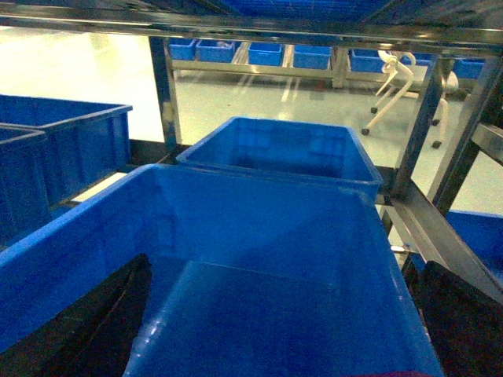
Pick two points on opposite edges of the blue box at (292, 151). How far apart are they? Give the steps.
Real span: about 34.4 cm
Edge pixels: (207, 135), (373, 166)
Apparent span = sqrt((373 - 207)^2 + (166 - 135)^2) = 169 px
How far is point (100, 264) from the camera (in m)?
0.364
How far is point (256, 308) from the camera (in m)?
0.438
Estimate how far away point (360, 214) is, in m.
0.399
